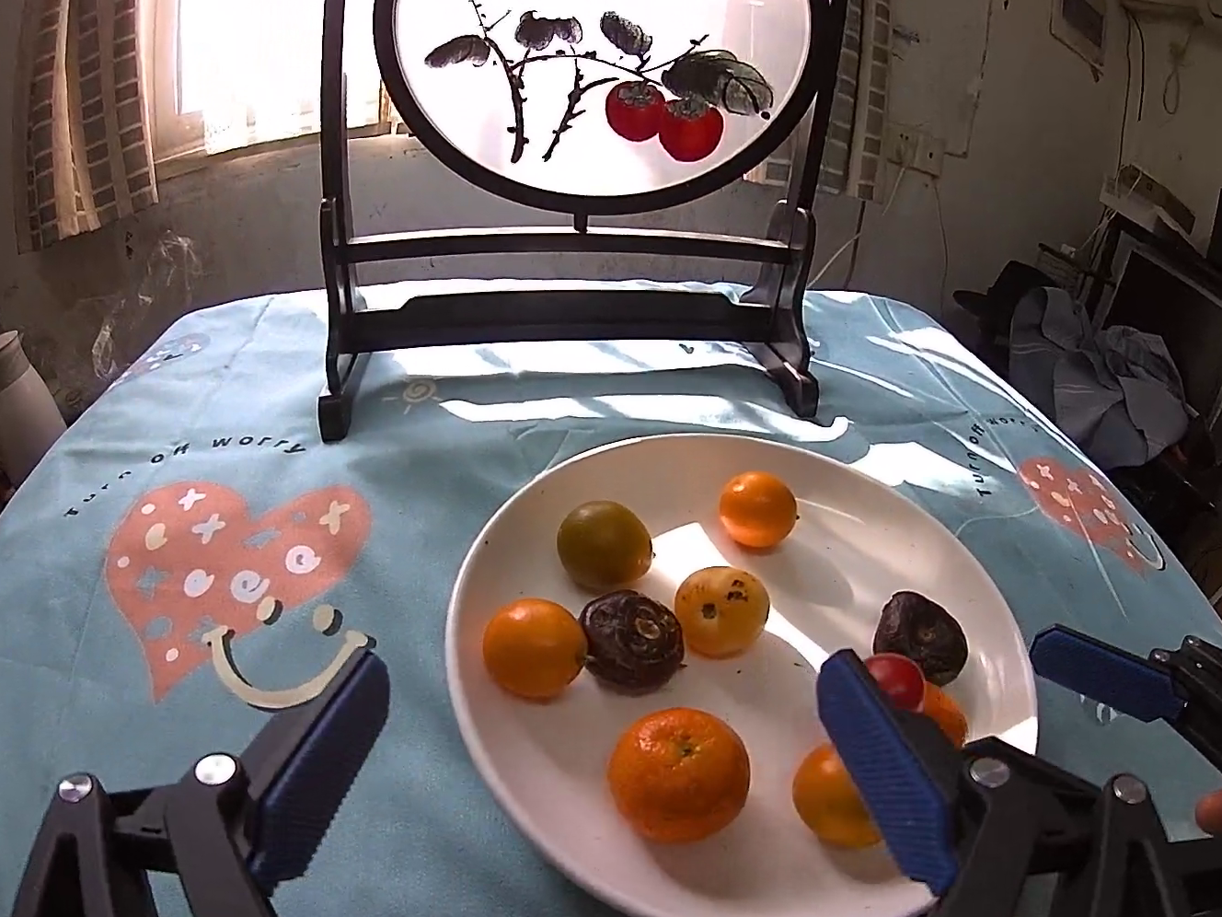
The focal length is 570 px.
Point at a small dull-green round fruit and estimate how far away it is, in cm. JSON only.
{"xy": [603, 545], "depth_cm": 23.6}
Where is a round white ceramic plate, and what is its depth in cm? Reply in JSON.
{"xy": [756, 886], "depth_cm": 15.1}
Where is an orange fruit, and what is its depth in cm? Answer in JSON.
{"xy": [680, 765], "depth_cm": 15.4}
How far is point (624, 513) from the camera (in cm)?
24.3
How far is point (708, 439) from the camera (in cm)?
30.9
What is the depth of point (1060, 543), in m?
0.292
